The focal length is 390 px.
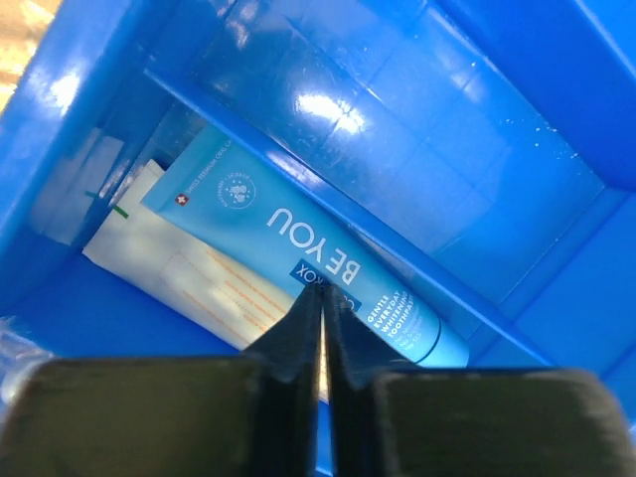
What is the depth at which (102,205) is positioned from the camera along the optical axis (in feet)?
0.462

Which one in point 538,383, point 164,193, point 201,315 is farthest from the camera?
point 201,315

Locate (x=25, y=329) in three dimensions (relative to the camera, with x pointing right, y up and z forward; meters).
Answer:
(-0.075, -0.021, 0.096)

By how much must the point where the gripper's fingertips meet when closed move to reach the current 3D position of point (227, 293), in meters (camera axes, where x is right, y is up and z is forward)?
(-0.037, -0.001, 0.002)

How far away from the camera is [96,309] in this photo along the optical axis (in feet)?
0.429

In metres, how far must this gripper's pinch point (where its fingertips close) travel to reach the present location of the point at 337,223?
0.028

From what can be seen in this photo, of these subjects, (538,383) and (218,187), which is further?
(218,187)

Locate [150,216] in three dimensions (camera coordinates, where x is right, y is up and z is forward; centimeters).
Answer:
(-6.5, 1.1, 14.4)

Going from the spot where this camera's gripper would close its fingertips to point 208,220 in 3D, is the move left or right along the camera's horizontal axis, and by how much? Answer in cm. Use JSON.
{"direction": "left", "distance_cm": 4.0}

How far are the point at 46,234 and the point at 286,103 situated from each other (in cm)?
9.1

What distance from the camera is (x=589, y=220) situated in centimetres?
18.2

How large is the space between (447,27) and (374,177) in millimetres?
63

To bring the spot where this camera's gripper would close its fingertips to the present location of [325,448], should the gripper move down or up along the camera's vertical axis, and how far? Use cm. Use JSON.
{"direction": "down", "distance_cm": 6.5}

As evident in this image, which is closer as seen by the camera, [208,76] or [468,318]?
[208,76]

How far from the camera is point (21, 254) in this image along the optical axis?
0.299 ft

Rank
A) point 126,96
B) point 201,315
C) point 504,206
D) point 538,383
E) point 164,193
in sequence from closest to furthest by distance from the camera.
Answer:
point 538,383 < point 126,96 < point 164,193 < point 201,315 < point 504,206

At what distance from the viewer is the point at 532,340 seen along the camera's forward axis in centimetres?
17.3

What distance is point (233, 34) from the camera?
0.139 metres

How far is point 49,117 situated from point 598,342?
7.31 inches

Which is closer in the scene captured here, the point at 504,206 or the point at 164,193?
the point at 164,193

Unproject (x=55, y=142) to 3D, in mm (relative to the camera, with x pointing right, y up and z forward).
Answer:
(-51, 19, 73)

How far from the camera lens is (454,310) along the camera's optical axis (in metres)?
0.196

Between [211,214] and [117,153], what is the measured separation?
35 mm

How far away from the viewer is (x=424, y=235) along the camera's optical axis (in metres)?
0.177

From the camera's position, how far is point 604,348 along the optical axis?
0.147 meters

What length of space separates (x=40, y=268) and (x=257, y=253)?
66mm

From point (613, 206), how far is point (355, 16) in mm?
142
